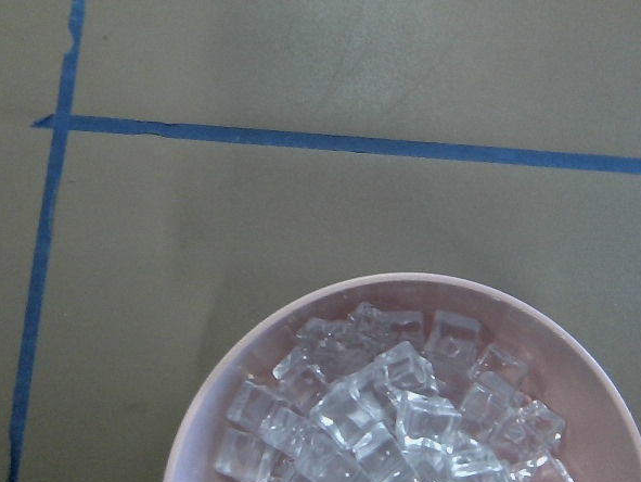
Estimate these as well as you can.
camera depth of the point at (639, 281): 31.0 cm
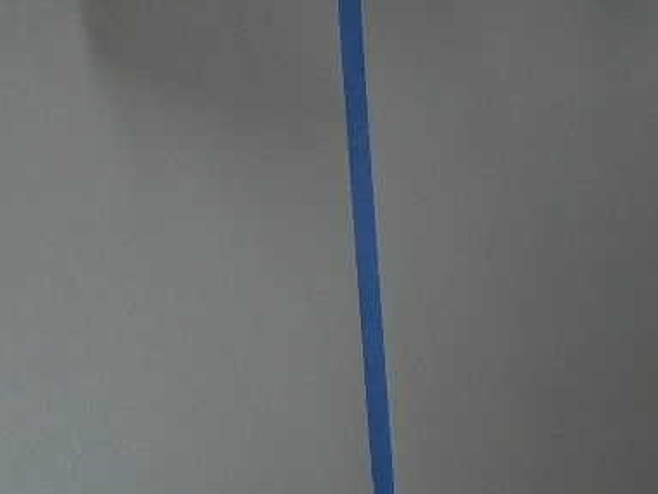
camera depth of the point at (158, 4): 35.0 cm
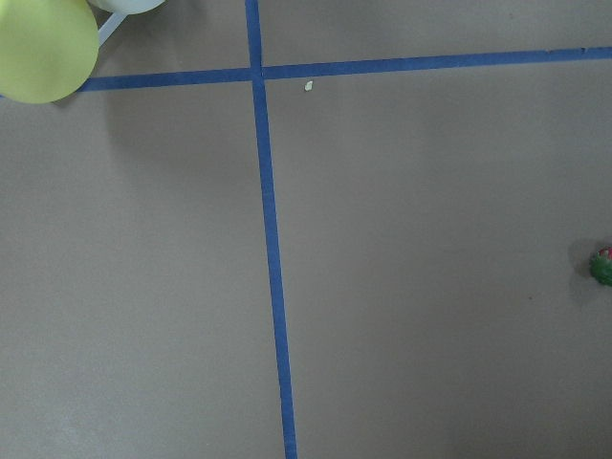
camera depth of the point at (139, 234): 34.7 cm
